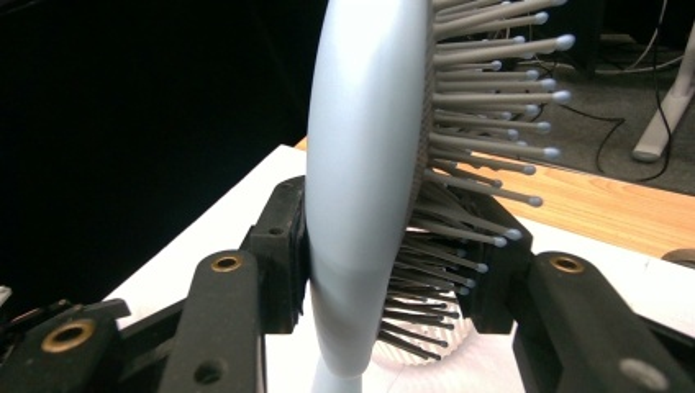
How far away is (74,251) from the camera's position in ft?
2.926

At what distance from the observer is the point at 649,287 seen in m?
0.274

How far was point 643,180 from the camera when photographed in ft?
3.632

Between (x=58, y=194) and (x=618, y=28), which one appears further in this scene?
(x=618, y=28)

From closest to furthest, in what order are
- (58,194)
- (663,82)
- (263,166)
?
1. (263,166)
2. (58,194)
3. (663,82)

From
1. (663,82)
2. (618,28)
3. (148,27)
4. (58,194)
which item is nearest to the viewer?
(58,194)

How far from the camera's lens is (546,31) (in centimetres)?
154.7

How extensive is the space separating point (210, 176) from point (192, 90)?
27.1cm

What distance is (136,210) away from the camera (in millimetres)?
993

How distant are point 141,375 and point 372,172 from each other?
0.052 metres

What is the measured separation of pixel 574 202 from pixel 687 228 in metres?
0.088

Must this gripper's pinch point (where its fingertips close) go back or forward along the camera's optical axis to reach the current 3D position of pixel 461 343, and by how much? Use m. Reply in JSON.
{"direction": "forward", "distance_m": 0.178}

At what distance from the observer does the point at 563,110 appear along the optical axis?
4.760ft

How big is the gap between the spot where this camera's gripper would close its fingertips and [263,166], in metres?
0.513

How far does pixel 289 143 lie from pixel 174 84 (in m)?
0.507

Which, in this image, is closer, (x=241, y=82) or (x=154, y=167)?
(x=154, y=167)

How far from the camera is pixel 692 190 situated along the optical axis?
1.033 meters

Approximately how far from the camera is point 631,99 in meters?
1.367

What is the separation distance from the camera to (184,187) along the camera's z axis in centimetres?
109.8

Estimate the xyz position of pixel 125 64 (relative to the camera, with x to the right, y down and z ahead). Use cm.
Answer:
(-56.0, -33.3, 89.4)

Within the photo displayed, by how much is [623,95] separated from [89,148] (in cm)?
182.6

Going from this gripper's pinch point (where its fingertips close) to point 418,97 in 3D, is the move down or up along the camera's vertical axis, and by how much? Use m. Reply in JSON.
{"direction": "up", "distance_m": 0.023}

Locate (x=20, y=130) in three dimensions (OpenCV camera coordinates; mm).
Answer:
(-698, -141, 757)

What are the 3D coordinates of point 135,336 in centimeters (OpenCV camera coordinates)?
(-3.7, 2.5, 6.2)

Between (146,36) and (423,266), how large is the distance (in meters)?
1.082

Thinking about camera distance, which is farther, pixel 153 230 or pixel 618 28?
pixel 618 28

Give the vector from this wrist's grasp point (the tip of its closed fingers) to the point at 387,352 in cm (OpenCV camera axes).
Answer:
(2.4, 12.0, 17.3)
